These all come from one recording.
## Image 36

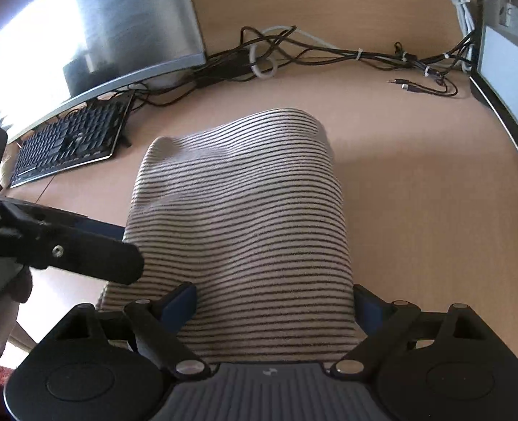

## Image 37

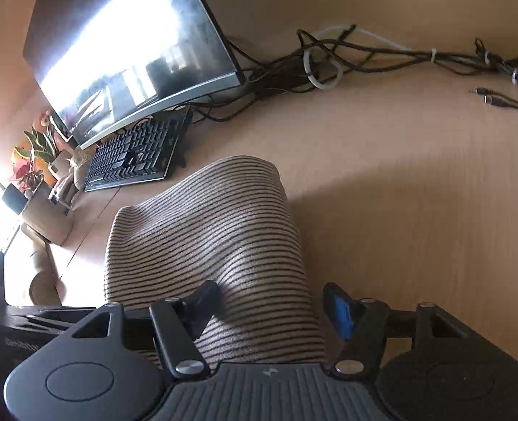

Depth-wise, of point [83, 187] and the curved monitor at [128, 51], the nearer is the curved monitor at [128, 51].
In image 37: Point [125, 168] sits 0.47 metres from the camera.
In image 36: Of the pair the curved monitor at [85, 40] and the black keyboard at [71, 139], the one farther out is the black keyboard.
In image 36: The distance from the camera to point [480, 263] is 0.15 metres.
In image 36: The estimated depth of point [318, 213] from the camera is 0.13 metres.
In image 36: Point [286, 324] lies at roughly 0.11 metres from the camera.
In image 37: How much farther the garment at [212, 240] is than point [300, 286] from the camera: 0.03 metres.
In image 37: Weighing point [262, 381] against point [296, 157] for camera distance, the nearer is point [262, 381].
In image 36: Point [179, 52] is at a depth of 0.28 metres.
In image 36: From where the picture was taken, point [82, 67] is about 0.31 metres away.
